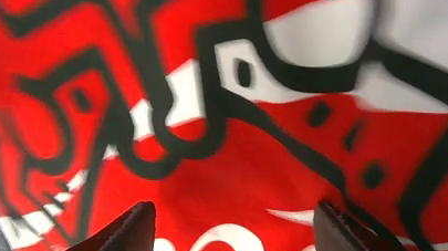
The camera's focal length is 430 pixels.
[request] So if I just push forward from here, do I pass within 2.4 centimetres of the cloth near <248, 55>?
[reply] no
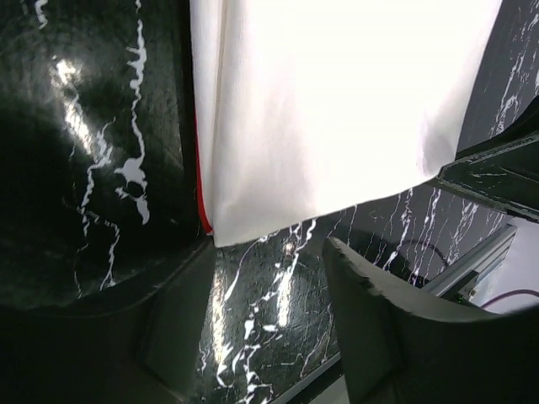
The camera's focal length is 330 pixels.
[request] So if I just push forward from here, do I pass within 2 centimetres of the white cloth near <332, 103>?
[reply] no
